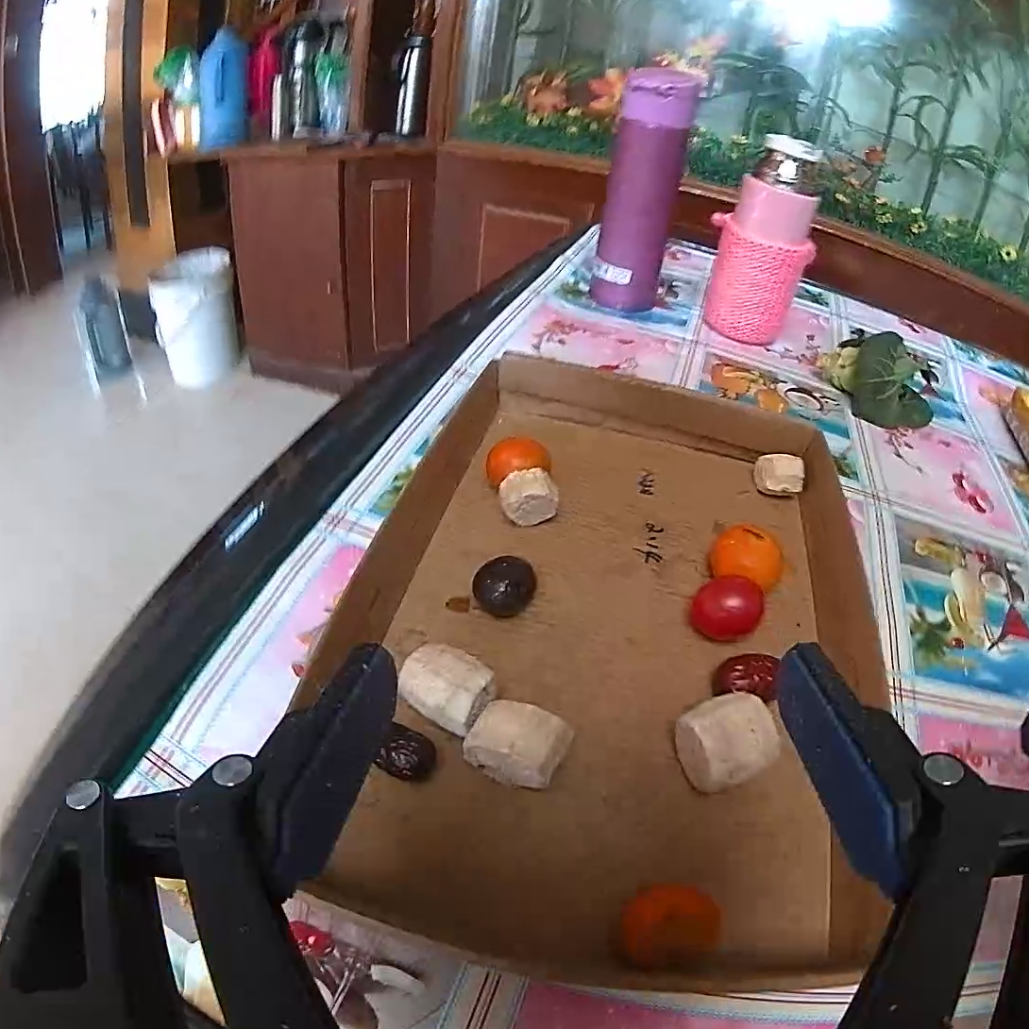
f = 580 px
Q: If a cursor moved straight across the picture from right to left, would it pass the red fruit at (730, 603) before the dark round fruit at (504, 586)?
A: Yes
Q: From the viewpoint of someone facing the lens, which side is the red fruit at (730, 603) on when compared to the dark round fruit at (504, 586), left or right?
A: Left
